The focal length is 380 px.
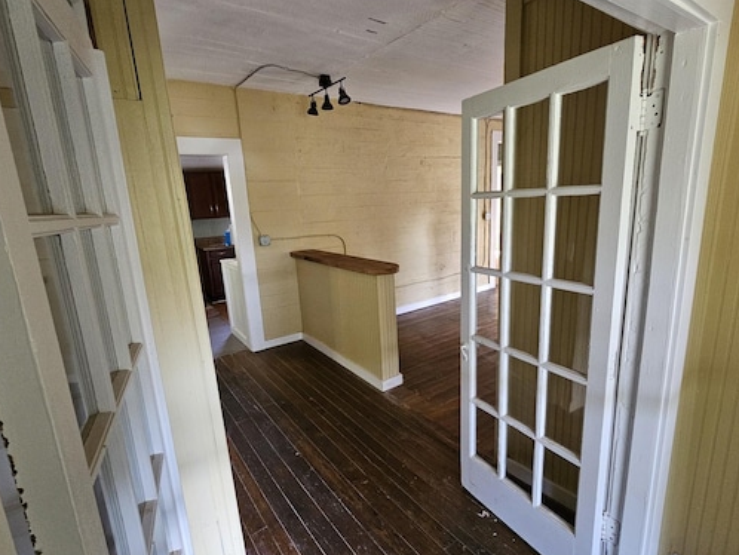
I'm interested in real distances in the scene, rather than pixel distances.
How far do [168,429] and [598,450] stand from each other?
1.38 m

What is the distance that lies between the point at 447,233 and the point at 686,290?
4.30 metres

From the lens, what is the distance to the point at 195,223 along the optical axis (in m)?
6.92

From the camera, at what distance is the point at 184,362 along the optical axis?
1.38 m

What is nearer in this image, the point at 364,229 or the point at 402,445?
the point at 402,445

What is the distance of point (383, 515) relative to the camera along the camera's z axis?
1841 millimetres

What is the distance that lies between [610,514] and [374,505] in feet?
3.52

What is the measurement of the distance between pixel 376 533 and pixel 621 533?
101cm

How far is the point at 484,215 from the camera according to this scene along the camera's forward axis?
16.9 ft

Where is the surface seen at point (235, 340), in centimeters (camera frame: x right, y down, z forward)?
(-150, 72, 436)

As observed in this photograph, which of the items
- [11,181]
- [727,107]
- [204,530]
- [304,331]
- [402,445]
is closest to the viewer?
[11,181]

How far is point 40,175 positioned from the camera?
2.18 feet

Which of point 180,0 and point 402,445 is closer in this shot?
point 180,0

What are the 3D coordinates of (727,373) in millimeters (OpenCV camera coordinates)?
(1207, 323, 1208)

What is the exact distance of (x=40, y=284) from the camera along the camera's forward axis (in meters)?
0.49

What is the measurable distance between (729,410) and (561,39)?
59.0 inches

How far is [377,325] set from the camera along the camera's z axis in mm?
2937

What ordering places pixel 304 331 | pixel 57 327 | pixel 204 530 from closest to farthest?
1. pixel 57 327
2. pixel 204 530
3. pixel 304 331

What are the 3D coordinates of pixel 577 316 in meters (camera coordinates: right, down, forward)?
(0.89, 0.17, 1.57)

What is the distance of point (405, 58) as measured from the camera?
9.36ft

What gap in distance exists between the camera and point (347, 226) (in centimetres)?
434

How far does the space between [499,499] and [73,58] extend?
2.13 meters

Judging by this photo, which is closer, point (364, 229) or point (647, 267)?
point (647, 267)
